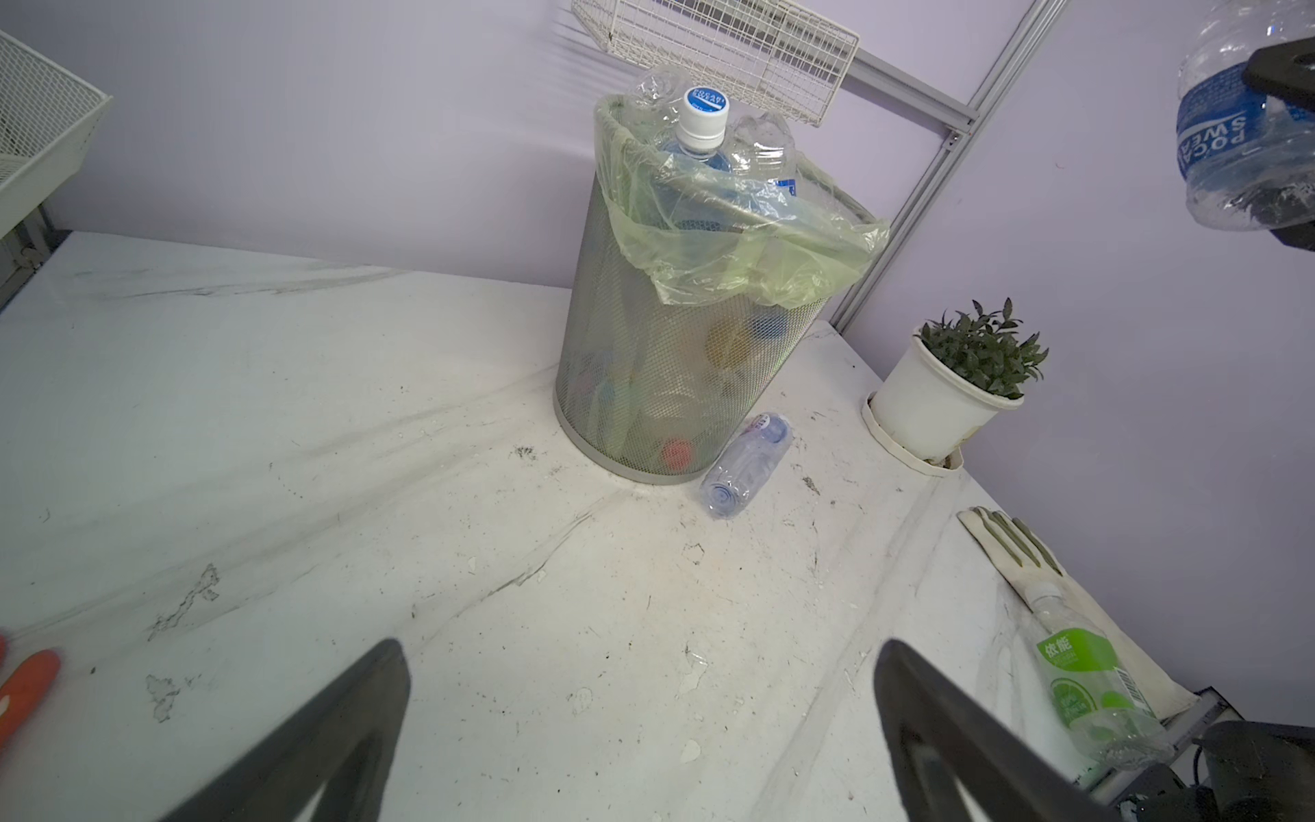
(1) If a marble started at the plant pot at x=929, y=406 and rolled straight toward the right edge of the photo, would it cross the photo's centre line?
Solution: no
(2) Would the test x < width / 2 evaluate to true for the plant pot at x=929, y=406?
Solution: no
